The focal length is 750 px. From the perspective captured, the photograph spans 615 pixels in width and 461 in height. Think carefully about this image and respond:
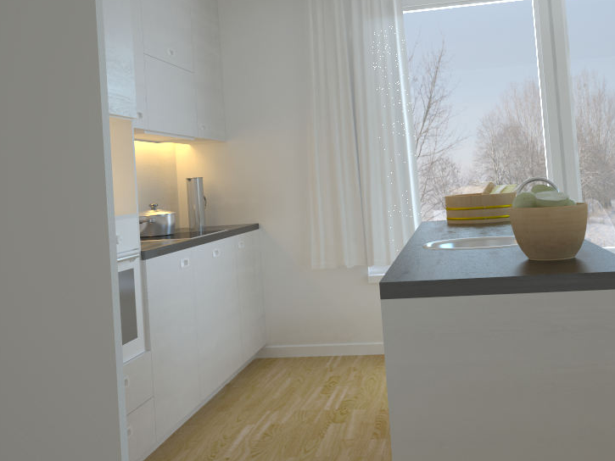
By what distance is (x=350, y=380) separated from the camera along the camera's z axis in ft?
15.2

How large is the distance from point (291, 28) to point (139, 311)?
8.68 ft

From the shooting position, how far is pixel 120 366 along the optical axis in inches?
38.3

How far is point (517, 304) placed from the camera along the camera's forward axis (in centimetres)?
173

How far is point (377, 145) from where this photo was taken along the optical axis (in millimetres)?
5090

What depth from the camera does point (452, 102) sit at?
5.15 meters

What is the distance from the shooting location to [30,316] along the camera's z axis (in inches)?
38.5

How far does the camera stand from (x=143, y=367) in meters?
3.37

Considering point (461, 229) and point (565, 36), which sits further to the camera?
point (565, 36)

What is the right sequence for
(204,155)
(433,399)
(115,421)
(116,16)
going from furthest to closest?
(204,155), (116,16), (433,399), (115,421)

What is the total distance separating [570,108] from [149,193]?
9.42 feet

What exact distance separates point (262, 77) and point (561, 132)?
6.93 feet

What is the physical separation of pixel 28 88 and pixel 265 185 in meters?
4.40

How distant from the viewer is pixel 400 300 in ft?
5.86

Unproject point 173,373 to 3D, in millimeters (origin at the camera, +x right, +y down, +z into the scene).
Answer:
(-641, 678, 3700)

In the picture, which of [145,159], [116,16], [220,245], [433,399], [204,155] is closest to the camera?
[433,399]

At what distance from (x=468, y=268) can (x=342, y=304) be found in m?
3.40

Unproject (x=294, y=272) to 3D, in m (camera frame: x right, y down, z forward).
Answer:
(-0.09, 0.29, 5.35)

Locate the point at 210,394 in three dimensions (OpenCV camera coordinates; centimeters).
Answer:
(-56, 94, 449)

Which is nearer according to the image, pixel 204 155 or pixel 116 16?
pixel 116 16

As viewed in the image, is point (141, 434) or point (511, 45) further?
point (511, 45)

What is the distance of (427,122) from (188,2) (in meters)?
1.82

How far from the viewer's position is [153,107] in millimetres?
4097
